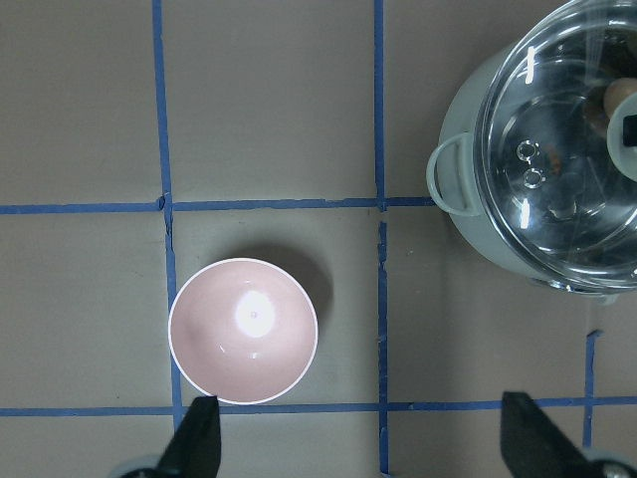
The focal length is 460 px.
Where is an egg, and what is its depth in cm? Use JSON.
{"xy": [622, 87], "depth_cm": 43.7}
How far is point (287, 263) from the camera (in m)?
0.523
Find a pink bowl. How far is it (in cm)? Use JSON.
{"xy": [242, 324], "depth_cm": 52.3}
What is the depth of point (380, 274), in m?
0.524
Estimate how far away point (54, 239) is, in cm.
51.9
